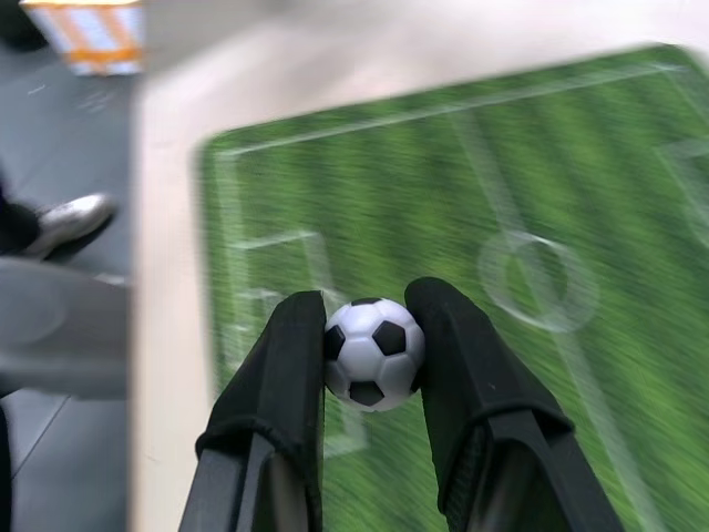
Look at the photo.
Is point <574, 313> set back farther from the camera than point <553, 153>? (Y/N) N
How far is point <430, 403> from me, looking through this camera in m? 0.080m
How far into the scene is point <555, 248>, counting from the camera in m? 0.166m
So how far away from us is point <168, 126> in this picture in m? 0.211m
How far from the camera would you say point <504, 215> is in m? 0.174m
How far is point <504, 215> away from point <553, 153> in m? 0.039m
